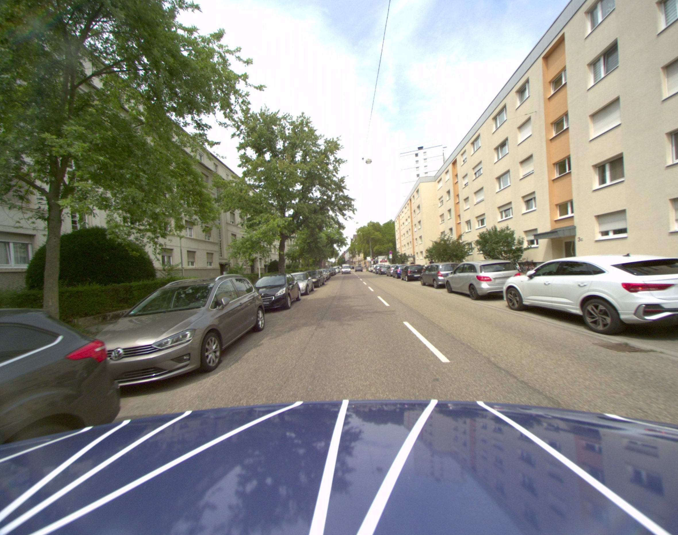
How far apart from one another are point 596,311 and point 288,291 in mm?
9173

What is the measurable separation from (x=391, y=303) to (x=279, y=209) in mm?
22390

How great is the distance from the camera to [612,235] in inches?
526

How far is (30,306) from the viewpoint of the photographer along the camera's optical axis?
23.3ft

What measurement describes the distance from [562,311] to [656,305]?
1752mm

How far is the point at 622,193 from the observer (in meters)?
12.5

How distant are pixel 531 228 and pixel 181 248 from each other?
29908 millimetres

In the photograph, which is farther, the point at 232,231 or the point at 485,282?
the point at 232,231

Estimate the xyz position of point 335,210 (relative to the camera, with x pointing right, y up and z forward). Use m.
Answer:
(-0.37, 6.65, 30.70)

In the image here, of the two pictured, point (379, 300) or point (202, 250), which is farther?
point (202, 250)

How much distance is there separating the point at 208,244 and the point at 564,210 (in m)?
32.5

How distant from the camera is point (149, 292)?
11234 millimetres

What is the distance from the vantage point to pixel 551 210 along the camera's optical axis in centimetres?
1737

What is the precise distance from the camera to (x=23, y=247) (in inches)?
530

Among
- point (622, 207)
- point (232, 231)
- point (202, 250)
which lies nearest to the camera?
point (622, 207)

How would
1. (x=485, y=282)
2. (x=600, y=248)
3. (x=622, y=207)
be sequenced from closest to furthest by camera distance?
1. (x=485, y=282)
2. (x=622, y=207)
3. (x=600, y=248)

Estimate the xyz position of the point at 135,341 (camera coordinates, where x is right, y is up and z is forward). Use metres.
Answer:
(-2.92, -1.06, 3.83)

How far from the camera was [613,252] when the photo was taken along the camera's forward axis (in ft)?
43.2

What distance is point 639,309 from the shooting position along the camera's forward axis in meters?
4.41

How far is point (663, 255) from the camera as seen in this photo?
1087cm

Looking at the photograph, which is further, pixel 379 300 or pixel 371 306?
pixel 379 300

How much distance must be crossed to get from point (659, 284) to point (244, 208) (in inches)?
1096

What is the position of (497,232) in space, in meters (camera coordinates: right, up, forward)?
(12.77, 2.81, 20.71)
